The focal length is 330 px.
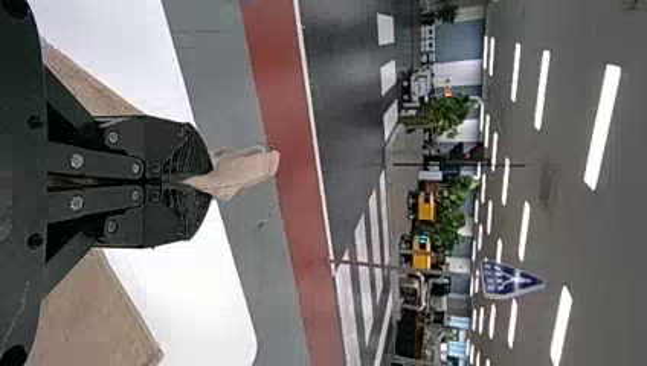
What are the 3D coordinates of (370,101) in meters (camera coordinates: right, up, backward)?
(0.777, 1.349, -5.549)

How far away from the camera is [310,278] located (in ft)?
10.639

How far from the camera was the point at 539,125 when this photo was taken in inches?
219.44

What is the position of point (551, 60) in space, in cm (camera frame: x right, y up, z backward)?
(357.5, 190.8, -513.0)

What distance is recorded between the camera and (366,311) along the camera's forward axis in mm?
5502

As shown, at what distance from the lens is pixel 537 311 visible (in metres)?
5.558

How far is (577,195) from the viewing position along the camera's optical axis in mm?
4028

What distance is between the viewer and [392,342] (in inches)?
319.93

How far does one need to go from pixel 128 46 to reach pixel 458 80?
14.083 metres

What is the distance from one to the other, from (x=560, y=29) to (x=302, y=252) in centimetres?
486.2

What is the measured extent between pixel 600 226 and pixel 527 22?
16.597 ft

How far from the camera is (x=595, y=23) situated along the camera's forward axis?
3.601 meters

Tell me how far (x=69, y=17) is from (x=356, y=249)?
4.640 m

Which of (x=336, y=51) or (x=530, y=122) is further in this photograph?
(x=530, y=122)

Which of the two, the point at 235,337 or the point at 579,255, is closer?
the point at 235,337

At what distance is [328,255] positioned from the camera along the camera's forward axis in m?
3.735

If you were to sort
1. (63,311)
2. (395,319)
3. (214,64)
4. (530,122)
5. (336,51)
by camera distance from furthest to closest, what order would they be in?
(395,319) → (530,122) → (336,51) → (214,64) → (63,311)
